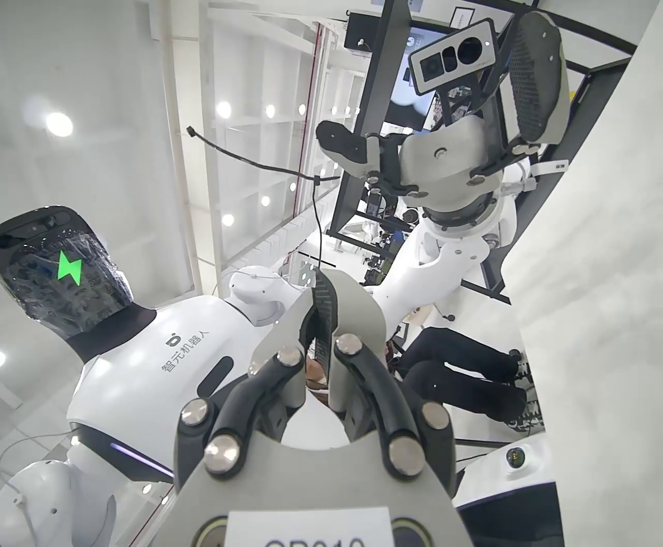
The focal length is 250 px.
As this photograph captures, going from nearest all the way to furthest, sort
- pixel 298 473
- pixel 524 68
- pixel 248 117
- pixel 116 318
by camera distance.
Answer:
pixel 298 473
pixel 524 68
pixel 116 318
pixel 248 117

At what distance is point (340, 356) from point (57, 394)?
167.91 inches

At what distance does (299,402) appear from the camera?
0.08 m

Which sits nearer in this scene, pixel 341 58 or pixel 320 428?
pixel 320 428

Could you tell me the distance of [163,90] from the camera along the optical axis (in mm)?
2473

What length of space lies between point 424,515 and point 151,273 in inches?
151.76

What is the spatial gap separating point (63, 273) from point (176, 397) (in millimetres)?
269

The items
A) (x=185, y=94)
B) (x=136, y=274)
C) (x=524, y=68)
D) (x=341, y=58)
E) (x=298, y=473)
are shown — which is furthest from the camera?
(x=341, y=58)

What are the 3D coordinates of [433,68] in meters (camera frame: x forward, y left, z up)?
(0.204, -0.096, 0.175)

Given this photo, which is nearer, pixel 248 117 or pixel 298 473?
pixel 298 473

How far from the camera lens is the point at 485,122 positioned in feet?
0.53

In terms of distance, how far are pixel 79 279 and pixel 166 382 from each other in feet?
0.75

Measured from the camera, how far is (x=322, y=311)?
101mm

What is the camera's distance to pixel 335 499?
53 mm

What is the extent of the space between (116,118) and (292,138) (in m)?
2.74

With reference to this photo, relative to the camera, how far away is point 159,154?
107.27 inches

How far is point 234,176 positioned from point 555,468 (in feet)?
12.91

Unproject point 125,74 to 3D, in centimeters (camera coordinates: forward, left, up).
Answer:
(213.6, 183.5, 181.9)

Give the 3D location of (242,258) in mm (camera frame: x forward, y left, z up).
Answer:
(4065, 1308, 169)

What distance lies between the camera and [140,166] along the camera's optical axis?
2591 millimetres

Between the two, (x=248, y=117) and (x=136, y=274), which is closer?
(x=136, y=274)

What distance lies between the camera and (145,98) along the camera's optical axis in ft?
7.82

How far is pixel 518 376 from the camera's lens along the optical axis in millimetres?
934
